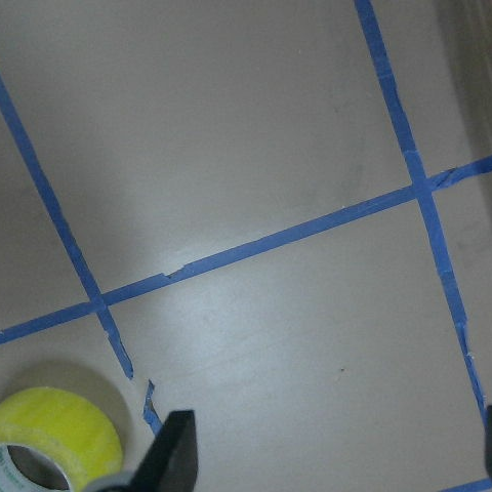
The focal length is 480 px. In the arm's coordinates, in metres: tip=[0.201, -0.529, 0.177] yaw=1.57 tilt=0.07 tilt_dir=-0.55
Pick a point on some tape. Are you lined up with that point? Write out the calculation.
Tape: at (52, 422)
Where the gripper would land: (330, 288)
Gap right in the image ~ -0.192 m
Gap up in the image ~ -0.084 m
Image right, in the arm's axes = (cos(yaw), sin(yaw)) = (cos(1.57), sin(1.57)) = (0.001, 1.000)
Image up, in the arm's axes = (-sin(yaw), cos(yaw)) = (-1.000, 0.001)
Move = gap right * image right + gap up * image up = -0.192 * (0.001, 1.000) + (-0.084) * (-1.000, 0.001) = (0.084, -0.192) m
New position = tip + move = (0.201, -0.529) + (0.084, -0.192) = (0.285, -0.721) m
Distance to move = sqrt(0.084**2 + (-0.192)**2) = 0.210 m
Lined up (within 0.02 m)? 0.210 >= 0.02, so no
